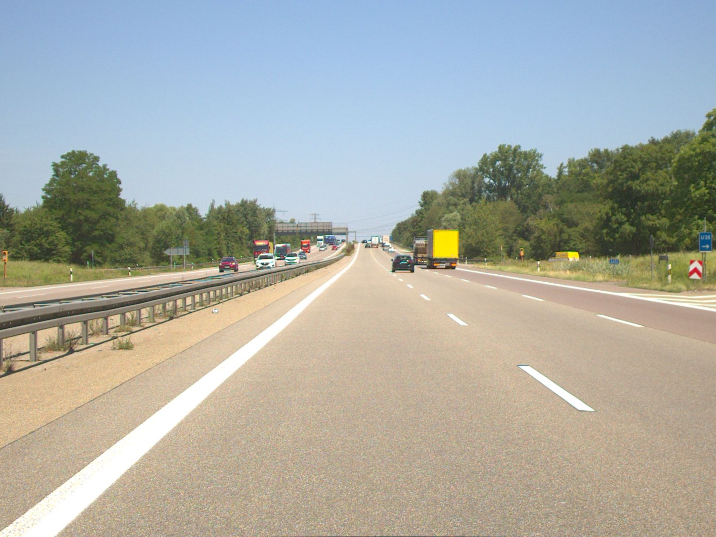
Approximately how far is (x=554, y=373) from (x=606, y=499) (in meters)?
10.3

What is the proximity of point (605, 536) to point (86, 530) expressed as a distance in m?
2.87

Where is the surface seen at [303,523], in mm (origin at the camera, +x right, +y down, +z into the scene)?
(-311, 1448, 8780)

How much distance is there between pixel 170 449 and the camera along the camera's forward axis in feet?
39.4

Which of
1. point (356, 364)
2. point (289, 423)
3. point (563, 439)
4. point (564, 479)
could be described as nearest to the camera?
point (564, 479)

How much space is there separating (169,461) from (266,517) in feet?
8.35

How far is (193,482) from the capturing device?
1034 cm

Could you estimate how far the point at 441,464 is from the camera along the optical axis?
11.2 metres

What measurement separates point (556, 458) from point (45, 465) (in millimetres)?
3797

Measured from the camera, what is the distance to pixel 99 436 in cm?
1274

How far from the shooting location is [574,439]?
12.8 m

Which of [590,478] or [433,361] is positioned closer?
[590,478]

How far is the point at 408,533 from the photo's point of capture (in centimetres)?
842

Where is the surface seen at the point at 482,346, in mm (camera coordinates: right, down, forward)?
(2074, 1293, 25509)

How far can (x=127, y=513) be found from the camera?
906cm

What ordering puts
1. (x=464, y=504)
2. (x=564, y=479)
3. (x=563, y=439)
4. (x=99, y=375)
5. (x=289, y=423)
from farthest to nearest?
(x=99, y=375) > (x=289, y=423) > (x=563, y=439) > (x=564, y=479) > (x=464, y=504)

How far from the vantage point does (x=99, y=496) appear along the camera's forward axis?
9.67 meters

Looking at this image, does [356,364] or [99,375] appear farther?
[356,364]

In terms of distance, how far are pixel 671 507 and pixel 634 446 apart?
315 cm

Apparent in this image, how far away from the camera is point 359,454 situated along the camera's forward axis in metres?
11.7

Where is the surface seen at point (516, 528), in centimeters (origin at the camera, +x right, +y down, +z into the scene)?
(89, 145, 862)

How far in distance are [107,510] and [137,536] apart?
3.18 feet

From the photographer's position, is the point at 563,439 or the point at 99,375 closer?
the point at 563,439
